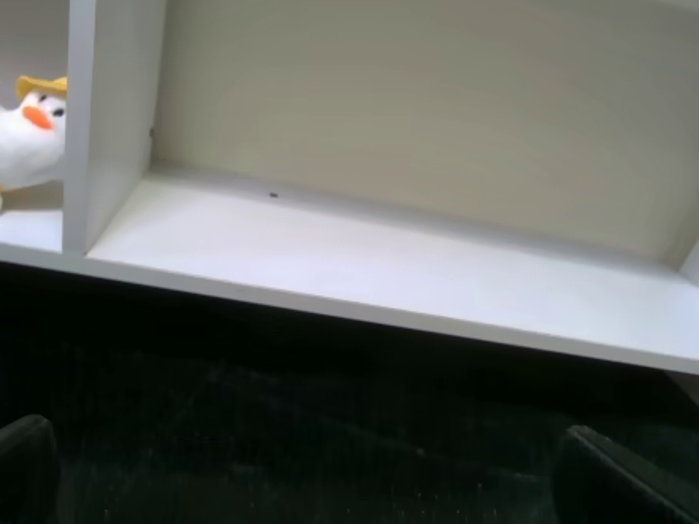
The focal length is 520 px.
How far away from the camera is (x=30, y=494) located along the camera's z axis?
8.3cm

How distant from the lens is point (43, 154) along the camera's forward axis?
283 mm

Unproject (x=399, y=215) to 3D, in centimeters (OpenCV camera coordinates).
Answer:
(4.5, -4.3, 49.0)

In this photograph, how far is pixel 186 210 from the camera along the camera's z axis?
37.5cm

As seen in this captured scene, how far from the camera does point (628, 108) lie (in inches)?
19.70

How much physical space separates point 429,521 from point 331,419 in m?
0.089

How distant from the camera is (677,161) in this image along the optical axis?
1.748ft

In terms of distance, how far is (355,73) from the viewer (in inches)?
17.66

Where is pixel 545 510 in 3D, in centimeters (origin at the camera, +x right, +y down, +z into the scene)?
(12.1, 15.4, 33.0)

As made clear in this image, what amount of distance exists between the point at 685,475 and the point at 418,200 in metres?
0.304

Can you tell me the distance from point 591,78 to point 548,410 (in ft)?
0.958

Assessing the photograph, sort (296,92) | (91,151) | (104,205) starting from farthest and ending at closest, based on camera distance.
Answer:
1. (296,92)
2. (104,205)
3. (91,151)

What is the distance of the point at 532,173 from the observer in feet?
1.700

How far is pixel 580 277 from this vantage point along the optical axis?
18.66 inches

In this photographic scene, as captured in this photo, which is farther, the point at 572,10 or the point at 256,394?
the point at 572,10

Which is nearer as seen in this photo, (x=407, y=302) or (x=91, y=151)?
(x=91, y=151)

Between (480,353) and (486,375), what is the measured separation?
33mm

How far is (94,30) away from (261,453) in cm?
24.5

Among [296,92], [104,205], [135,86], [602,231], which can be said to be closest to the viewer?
[104,205]

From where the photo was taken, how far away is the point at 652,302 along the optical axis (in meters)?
0.472

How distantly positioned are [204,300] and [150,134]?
0.147 m

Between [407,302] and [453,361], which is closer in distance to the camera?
[407,302]

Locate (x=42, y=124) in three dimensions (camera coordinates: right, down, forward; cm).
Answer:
(-17.3, -7.8, 27.9)
